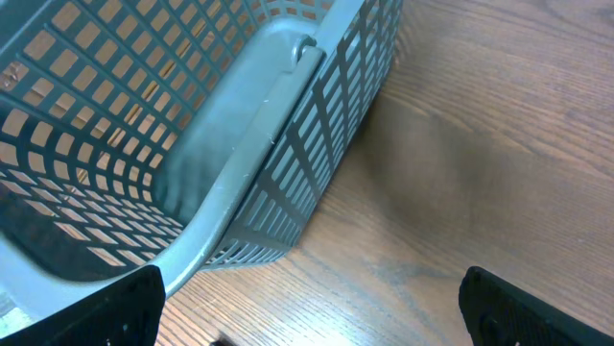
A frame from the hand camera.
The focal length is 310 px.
Does reaching the grey basket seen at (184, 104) mean moving the hand left or right? Reply in plain English.
Relative to the end effector, the grey basket falls on the left.
Tell me the distance from the camera to the grey basket. Reply in plain English.
The range from the camera to the grey basket is 17.4 inches.
